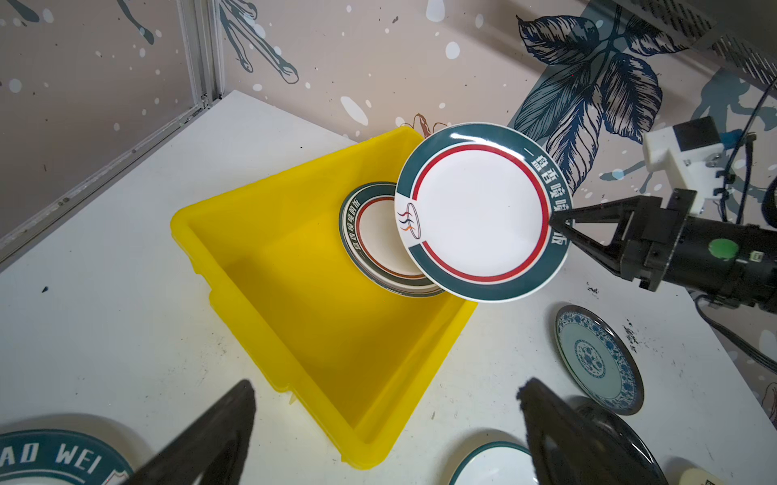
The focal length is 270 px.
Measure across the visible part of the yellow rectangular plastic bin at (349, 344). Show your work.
Real size ≈ 26.6 cm
Edge pixels: (291, 169), (393, 444)
Size in the image = sqrt((393 - 291)^2 + (444 - 169)^2) = 293 px
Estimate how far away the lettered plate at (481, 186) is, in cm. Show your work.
Real size ≈ 19.7 cm
Edge pixels: (474, 300), (489, 124)
Size in the image = sqrt((489 - 474)^2 + (300 - 124)^2) = 177 px
Depth = focal length * real size / size in the image = 270 * 19.7 / 177 = 30.1 cm
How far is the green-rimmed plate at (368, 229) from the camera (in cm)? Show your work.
Real size ≈ 17.2 cm
Edge pixels: (357, 187), (405, 295)
Size in the image = sqrt((405 - 357)^2 + (295 - 187)^2) = 118 px
Depth = focal length * real size / size in the image = 270 * 17.2 / 118 = 39.4 cm
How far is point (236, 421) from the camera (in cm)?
8.4
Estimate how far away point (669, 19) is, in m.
0.387
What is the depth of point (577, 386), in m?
0.390
